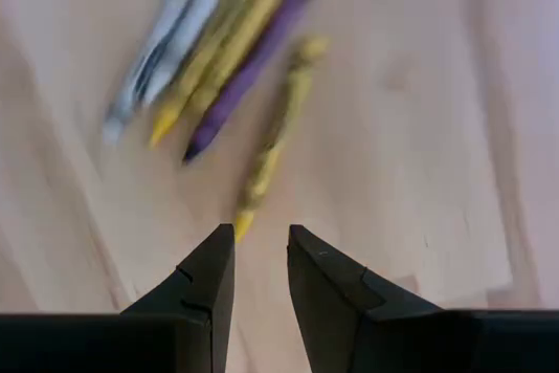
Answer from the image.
In the left-right direction, the yellow crayon at (312, 48) is displaced from the claw by 0.8 inches to the right.
In the left-right direction, the purple crayon at (268, 41) is displaced from the claw by 0.1 inches to the right.
Measured from the camera, the yellow crayon at (312, 48) is 5.4 inches away.
Depth-wise, along the approach, the purple crayon at (268, 41) lies in front of the fingers by 2.0 inches.
